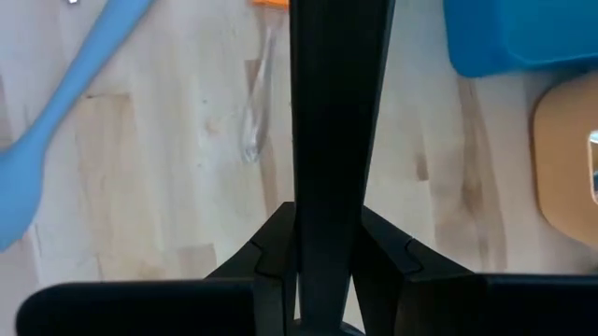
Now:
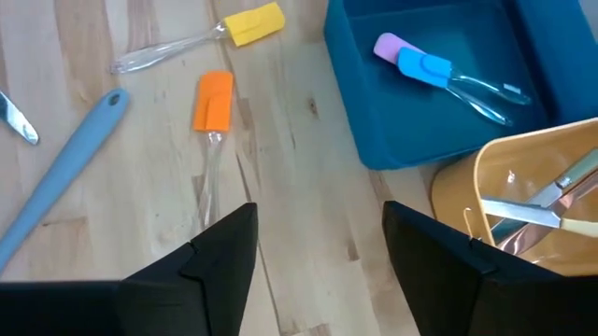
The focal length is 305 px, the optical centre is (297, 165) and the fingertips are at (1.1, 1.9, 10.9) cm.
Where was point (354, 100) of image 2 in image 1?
out of view
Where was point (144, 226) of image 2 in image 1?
[191, 112]
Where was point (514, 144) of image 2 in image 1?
out of view
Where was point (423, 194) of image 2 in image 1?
[522, 114]
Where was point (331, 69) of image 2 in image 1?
out of view
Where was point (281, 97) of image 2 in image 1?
out of view
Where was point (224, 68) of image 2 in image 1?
out of view
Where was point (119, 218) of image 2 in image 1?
[164, 100]
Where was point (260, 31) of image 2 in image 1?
out of view
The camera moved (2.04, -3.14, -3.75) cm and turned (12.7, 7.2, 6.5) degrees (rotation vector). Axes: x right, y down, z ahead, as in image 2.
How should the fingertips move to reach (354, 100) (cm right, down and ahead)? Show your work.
Match in image 1: out of view, so can't triangulate
Estimated depth ≈ 27.7 cm
Right of the camera = (x - centre x) * depth / focal length = (354 - 297) * 27.7 / 305 = 5.2 cm
Down from the camera = (y - centre y) * depth / focal length = (100 - 165) * 27.7 / 305 = -5.9 cm
From the fingertips = (right, down, depth) - fingertips = (5.2, -5.9, 27.7) - (1.1, 1.9, 10.9) = (4.1, -7.8, 16.8) cm
Is that point where the fingertips would close? no
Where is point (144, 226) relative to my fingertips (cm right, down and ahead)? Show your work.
Match in image 1: (191, 112)
Lens distortion: small
Corrected for the turn = (191, 112) rotated by (-12.7, -7.2, -6.5) degrees = (145, 194)
Shift in y = 194 - 226 = -32 px
Pixels from centre = 194 - 165 = 29 px
Depth = (focal length * move down - pixels from centre * move ahead) / shift = (305 * (-3.14) - 29 * (-3.75)) / (-32) = (-957.7 - (-108.75)) / (-32) = -848.95 / (-32) = 26.5 cm
Right of the camera = (x - centre x) * depth / focal length = (144 - 297) * 26.5 / 305 = -13.3 cm
Down from the camera = (y - centre y) * depth / focal length = (226 - 165) * 26.5 / 305 = 5.3 cm
From the fingertips = (right, down, depth) - fingertips = (-13.3, 5.3, 26.5) - (1.1, 1.9, 10.9) = (-14.4, 3.4, 15.6) cm
Is that point where the fingertips would close? no
